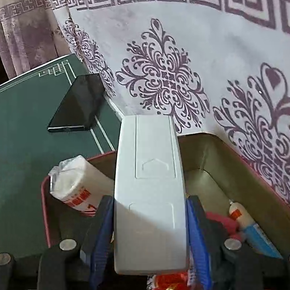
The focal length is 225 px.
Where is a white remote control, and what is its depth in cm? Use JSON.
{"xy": [150, 195], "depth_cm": 11.5}
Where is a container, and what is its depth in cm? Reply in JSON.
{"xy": [205, 158], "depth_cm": 24.3}
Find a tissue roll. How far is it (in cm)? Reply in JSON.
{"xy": [77, 184], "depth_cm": 15.2}
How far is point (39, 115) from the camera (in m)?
0.38
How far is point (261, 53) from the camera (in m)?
0.10
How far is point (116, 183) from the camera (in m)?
0.12
